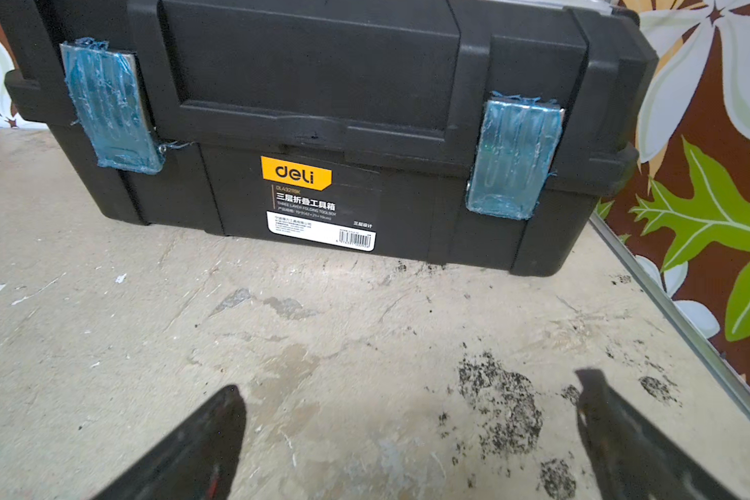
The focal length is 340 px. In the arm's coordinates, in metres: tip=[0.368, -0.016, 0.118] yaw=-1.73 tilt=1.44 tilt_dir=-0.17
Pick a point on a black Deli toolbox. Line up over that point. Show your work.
Black Deli toolbox: pixel (322, 116)
Where the gripper would land: below the picture
Gap right in the picture: about -0.059 m
Gap up in the picture: about 0.160 m
Picture right, in the arm's axes = (cos(yaw), sin(yaw)) = (cos(-1.73), sin(-1.73)) = (-0.159, -0.987)
Picture up, in the arm's axes = (-sin(yaw), cos(yaw)) = (0.987, -0.159)
Move = gap right * picture right + gap up * picture up = -0.059 * (-0.159, -0.987) + 0.160 * (0.987, -0.159) = (0.167, 0.033) m
Goal = tip + move = (0.368, -0.016) + (0.167, 0.033) = (0.535, 0.017) m
Distance to move = sqrt(0.167^2 + 0.033^2) = 0.170 m
Already lined up (within 0.02 m)? 0.170 >= 0.02, so no
